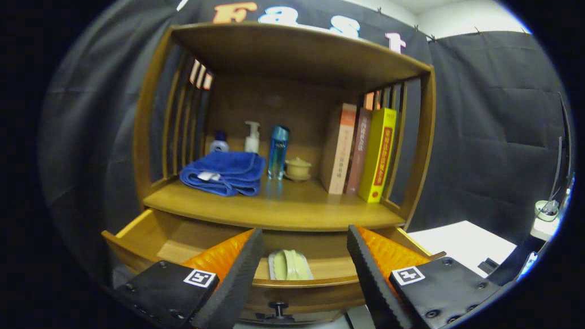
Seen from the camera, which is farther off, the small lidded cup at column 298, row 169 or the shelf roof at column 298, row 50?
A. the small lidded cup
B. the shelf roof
A
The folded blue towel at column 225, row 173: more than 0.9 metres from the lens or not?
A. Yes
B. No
B
